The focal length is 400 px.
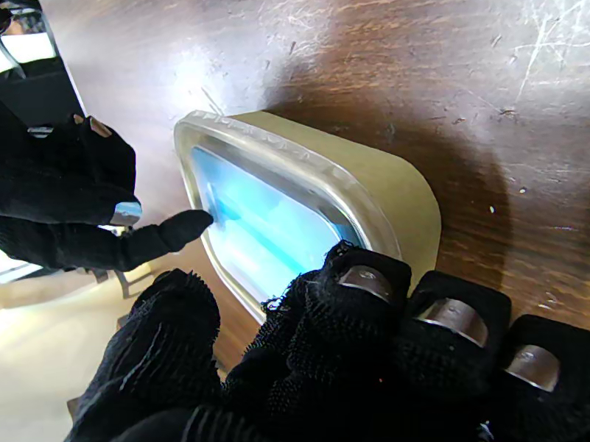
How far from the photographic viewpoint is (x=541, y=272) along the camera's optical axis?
132 millimetres

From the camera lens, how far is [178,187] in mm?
431

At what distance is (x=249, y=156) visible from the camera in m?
0.201

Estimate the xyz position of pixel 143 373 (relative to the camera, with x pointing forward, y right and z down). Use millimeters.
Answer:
(92, -35, 35)

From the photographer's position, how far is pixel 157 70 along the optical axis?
34.3 centimetres

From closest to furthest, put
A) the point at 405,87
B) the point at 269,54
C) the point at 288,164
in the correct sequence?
the point at 405,87 → the point at 288,164 → the point at 269,54

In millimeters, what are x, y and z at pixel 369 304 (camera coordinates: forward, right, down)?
(100, 18, 21)

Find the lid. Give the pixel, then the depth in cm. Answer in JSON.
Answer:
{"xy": [267, 222], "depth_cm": 21.7}

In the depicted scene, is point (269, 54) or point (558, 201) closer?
point (558, 201)

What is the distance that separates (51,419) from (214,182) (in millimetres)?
546

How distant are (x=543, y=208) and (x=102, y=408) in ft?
0.428

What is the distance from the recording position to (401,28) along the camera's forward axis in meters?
0.138

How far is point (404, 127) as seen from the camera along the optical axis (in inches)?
6.05

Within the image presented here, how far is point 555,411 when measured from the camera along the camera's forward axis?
8.3cm

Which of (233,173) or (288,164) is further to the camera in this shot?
(233,173)

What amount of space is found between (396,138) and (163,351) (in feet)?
0.376

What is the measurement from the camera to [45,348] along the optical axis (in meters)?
0.710

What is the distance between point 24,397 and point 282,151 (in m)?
0.677
